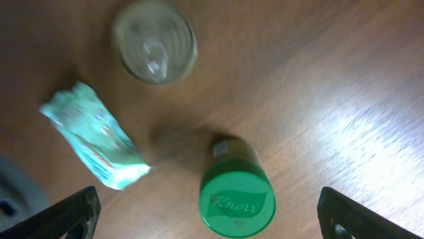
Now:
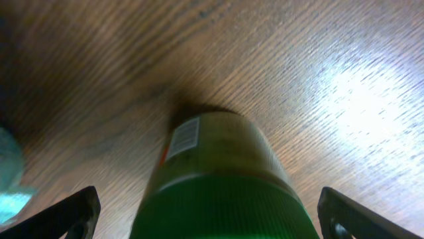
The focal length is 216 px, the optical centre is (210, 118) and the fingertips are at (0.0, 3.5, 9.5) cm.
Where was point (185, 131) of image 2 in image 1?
[220, 146]
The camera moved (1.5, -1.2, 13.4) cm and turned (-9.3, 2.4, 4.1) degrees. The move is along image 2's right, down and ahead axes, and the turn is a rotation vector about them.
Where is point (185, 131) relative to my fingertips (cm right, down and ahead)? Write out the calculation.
Match in image 1: (220, 146)
Lens distortion: small
With the camera's turn undone = (220, 146) rotated by (9.3, -2.4, -4.1) degrees = (212, 110)
Parallax in x = 212 - 185 = 27 px
Pixels from centre = 212 - 210 = 2 px
Depth = (focal length * move right - pixels from centre * move ahead) / parallax = (216 * 1.5 - 2 * 13.4) / 27 = (324 - 26.8) / 27 = 297.2 / 27 = 11.0 cm
Right of the camera = (x - centre x) * depth / focal length = (185 - 210) * 11.0 / 216 = -1.3 cm
Down from the camera = (y - centre y) * depth / focal length = (131 - 118) * 11.0 / 216 = 0.7 cm
From the fingertips = (right, down, depth) - fingertips = (-1.3, 0.7, 11.0) - (0.0, 3.5, 9.5) = (-1.3, -2.8, 1.5) cm
Would closing now pinch that exact spot? no
